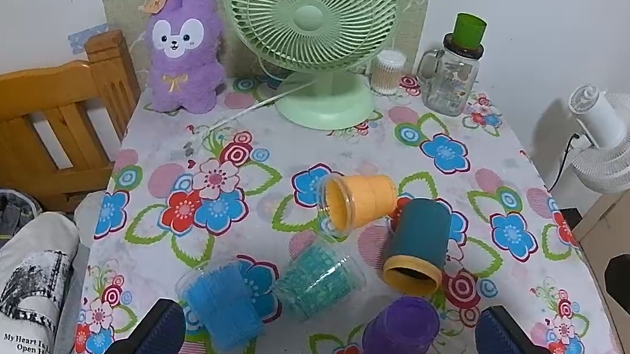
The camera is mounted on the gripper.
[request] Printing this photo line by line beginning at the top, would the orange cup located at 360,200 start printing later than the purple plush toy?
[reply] yes
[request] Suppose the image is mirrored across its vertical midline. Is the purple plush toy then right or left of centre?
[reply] right
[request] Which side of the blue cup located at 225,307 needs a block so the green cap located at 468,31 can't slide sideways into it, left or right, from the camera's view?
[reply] right
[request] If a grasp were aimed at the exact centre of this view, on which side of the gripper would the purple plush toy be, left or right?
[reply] left
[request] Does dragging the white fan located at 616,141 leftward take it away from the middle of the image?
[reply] no
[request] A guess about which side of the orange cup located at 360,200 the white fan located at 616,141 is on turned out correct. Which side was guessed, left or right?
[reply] right
